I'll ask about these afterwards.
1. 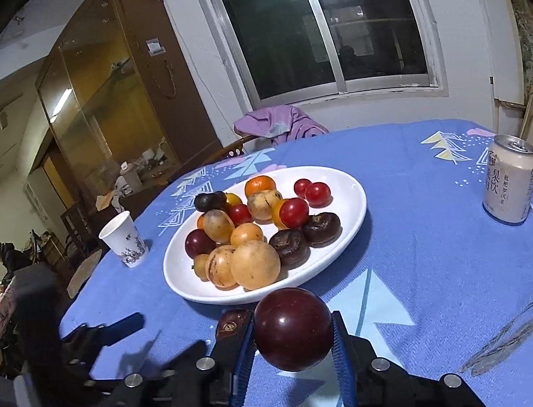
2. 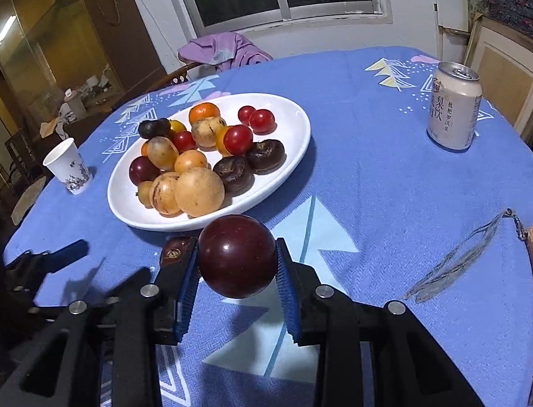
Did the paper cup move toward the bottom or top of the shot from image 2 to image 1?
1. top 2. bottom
2
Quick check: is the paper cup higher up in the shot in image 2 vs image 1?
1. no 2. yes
2
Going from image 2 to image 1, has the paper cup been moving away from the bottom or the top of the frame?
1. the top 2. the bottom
1
